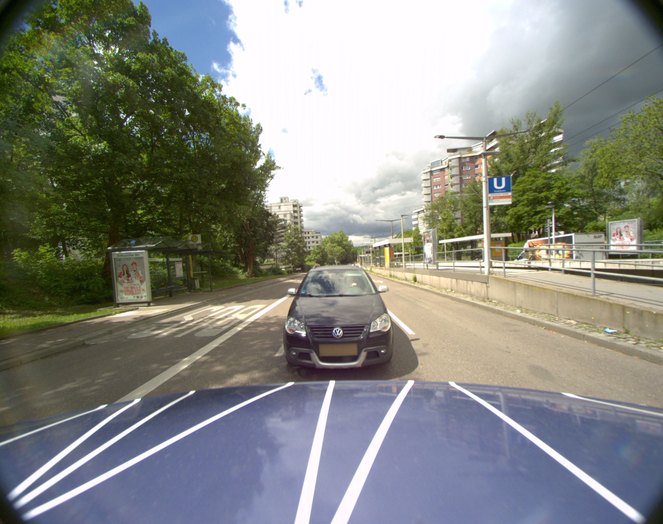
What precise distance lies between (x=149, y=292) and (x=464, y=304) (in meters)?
11.8

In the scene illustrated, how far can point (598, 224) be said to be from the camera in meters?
32.8

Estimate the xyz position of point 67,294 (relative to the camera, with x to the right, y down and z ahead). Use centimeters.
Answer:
(-1193, 132, 1049)

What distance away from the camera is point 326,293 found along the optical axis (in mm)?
5107

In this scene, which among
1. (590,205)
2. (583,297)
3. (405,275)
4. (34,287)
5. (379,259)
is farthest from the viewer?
(590,205)

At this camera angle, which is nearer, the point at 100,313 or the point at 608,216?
the point at 100,313

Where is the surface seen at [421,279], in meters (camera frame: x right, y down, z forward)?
(5.21, 0.88, 13.75)

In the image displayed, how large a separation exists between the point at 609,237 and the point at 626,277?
3172mm

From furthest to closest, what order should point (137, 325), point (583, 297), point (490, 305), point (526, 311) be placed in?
point (490, 305) → point (137, 325) → point (526, 311) → point (583, 297)

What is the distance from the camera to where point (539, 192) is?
3877cm

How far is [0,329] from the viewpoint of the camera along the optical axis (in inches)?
277

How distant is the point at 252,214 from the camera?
88.4 ft

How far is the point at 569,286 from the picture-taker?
5.99 m

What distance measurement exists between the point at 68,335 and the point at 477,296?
11.9m

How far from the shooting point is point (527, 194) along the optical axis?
118 ft

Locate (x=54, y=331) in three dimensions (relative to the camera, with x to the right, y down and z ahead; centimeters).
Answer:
(-732, 177, 613)

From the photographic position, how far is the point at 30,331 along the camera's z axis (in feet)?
20.1

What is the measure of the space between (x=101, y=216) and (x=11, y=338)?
6358 mm

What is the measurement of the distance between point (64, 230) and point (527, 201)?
52468 mm

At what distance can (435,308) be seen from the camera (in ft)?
26.2

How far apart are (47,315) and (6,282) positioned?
3478 mm

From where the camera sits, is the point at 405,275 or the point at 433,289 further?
the point at 405,275

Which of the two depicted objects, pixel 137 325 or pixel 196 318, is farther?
pixel 196 318
